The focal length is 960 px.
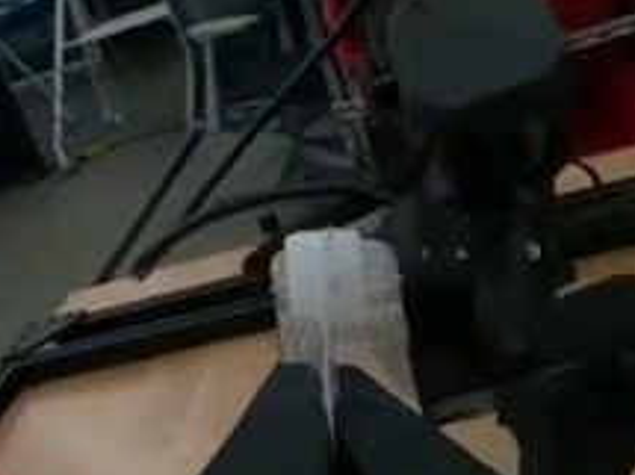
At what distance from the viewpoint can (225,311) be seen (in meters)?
0.724

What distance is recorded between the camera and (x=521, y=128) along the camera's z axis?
1.162 feet

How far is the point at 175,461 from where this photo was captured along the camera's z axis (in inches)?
22.96

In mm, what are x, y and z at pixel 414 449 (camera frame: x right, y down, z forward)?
(8, 17, 79)

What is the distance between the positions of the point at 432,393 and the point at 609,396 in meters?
0.070

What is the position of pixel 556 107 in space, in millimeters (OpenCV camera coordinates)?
(84, -46, 349)

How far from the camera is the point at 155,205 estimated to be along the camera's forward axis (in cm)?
346.6

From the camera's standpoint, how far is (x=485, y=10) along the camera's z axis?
35.2 cm

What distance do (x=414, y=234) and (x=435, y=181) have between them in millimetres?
28

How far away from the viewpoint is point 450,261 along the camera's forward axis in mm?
353

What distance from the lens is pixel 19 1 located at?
15.576 feet

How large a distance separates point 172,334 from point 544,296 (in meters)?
0.425

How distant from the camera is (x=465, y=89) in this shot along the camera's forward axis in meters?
0.337

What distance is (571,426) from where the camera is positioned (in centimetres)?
32.7

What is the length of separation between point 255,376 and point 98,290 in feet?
0.909

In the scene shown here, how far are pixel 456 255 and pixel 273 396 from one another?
271 mm

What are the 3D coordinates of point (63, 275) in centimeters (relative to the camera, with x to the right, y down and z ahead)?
(-91.5, 13.9, 336.2)

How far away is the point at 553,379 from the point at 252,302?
16.70 inches
